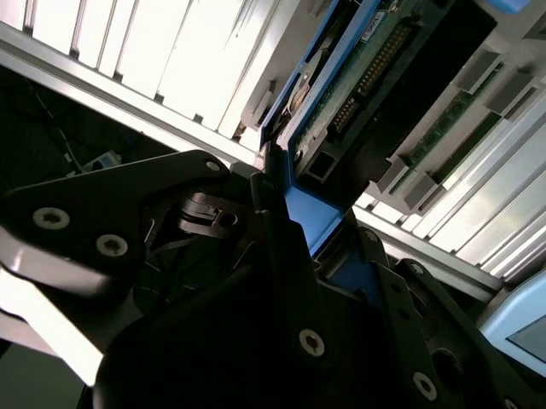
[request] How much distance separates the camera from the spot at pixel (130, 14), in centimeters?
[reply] Around 27.8 centimeters.
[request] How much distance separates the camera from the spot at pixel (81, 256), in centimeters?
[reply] Around 6.3 centimeters.
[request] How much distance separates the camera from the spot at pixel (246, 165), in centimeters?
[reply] Around 13.2 centimeters.
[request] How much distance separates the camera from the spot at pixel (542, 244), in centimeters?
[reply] Around 37.9 centimeters.
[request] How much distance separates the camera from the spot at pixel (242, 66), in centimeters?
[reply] Around 29.6 centimeters.
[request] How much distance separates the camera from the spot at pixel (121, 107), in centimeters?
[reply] Around 31.9 centimeters.
